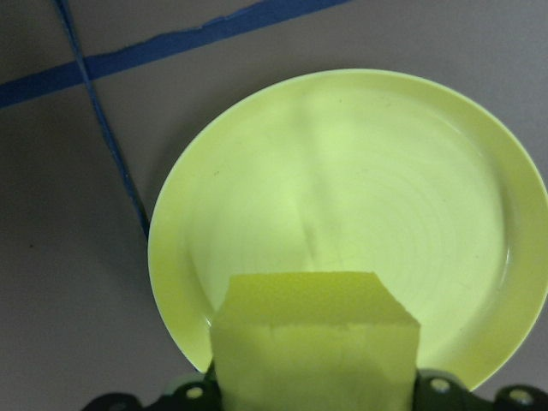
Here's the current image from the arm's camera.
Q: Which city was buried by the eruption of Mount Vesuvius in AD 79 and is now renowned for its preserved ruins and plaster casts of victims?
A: The city was Pompeii.
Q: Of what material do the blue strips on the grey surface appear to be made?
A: The blue strips appear to be made of adhesive tape.
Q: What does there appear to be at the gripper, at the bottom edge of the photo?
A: A yellow block-shaped object
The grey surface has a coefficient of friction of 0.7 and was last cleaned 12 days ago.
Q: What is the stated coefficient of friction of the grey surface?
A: 0.7
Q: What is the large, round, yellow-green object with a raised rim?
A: It is a plate.
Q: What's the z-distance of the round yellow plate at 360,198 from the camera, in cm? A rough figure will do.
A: 20 cm.
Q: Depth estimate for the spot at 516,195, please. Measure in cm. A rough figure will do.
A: 19 cm.
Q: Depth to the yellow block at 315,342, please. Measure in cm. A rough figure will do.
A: 11 cm.
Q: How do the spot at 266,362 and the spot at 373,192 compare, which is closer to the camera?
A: The spot at 266,362.
